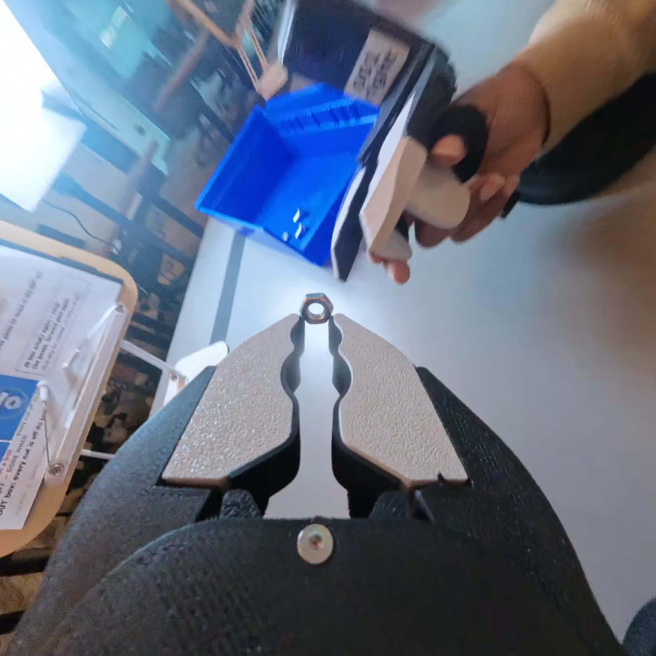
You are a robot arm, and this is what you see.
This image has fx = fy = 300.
the spot at x=609, y=108 observed depth ... 254 millimetres
3D dist the spot at x=193, y=116 to the spot at x=443, y=403 ... 3973 millimetres
the spot at x=193, y=116 camera depth ... 3093 millimetres
est. distance the spot at x=609, y=108 to the spot at x=238, y=487 ... 372 millimetres
